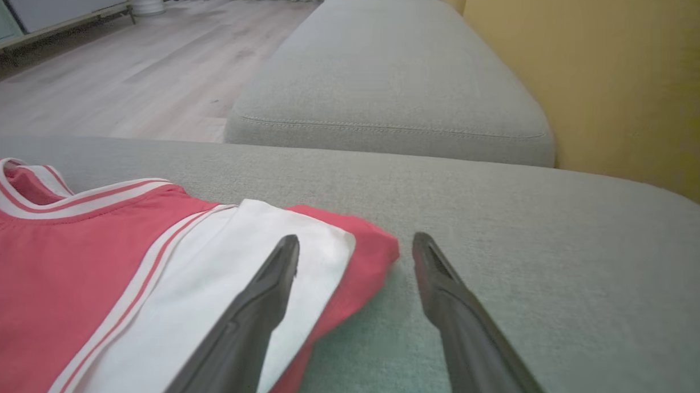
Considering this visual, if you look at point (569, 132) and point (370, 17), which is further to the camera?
point (370, 17)

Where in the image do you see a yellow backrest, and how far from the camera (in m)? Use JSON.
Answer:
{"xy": [614, 78], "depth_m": 0.380}

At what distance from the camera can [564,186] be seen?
27.5 cm

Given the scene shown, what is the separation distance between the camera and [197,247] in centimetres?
15.8

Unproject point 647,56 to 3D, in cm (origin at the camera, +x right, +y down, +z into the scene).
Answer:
(36.4, -17.3, 33.4)

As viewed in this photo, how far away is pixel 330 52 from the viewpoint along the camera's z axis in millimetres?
581

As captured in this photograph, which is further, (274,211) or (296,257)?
(274,211)

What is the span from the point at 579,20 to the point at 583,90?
128 mm

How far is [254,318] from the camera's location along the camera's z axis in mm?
71

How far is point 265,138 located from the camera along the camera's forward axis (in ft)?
1.454

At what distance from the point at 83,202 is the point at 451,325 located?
0.252 meters

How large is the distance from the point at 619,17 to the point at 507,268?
0.438 meters

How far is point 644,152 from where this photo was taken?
36.1 cm

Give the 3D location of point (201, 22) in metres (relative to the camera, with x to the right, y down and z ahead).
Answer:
(-1.210, -1.415, 2.363)

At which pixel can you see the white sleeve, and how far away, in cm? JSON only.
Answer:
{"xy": [226, 260], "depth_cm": 14.6}

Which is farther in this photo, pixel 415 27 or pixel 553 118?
pixel 415 27

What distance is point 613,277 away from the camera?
18.6 cm

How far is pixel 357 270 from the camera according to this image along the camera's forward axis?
136mm

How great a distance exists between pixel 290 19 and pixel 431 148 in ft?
8.381
